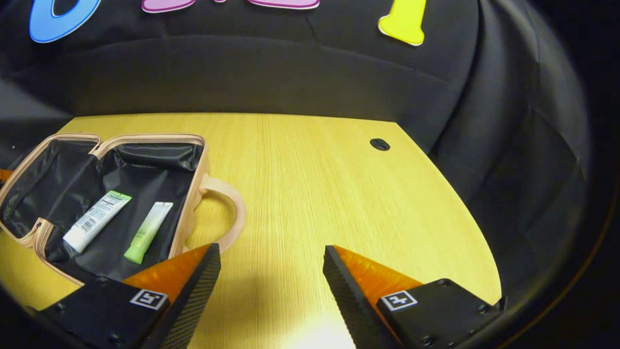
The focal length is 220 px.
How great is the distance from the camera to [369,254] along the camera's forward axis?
0.297m

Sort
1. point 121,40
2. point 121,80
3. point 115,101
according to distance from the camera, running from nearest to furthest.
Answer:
point 121,40 < point 121,80 < point 115,101

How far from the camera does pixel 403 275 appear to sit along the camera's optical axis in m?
0.103

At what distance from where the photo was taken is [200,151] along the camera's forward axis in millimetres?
330

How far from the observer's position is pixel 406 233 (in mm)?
335

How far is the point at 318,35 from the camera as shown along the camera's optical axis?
14.54 inches

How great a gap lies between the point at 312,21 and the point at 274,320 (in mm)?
567

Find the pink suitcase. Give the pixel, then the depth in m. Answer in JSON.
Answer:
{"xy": [195, 175], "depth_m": 0.258}

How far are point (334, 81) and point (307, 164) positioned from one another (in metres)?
0.250

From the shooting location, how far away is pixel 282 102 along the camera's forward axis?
1.684 ft

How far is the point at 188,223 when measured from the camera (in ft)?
0.758

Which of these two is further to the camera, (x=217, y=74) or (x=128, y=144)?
(x=217, y=74)

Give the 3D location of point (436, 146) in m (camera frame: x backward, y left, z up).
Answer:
(-0.746, -0.514, 0.111)

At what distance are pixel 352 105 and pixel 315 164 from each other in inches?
9.93

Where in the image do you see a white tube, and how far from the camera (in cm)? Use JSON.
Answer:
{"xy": [96, 220], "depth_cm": 19.1}

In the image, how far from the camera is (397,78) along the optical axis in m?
0.505

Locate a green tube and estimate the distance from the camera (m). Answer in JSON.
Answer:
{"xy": [146, 233], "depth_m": 0.220}

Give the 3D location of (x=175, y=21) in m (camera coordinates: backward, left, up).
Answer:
(-0.250, 0.242, 0.337)

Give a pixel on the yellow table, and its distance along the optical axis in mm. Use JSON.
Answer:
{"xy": [347, 199], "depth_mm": 379}

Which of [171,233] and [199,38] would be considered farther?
[199,38]

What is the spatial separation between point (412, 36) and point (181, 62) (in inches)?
22.39
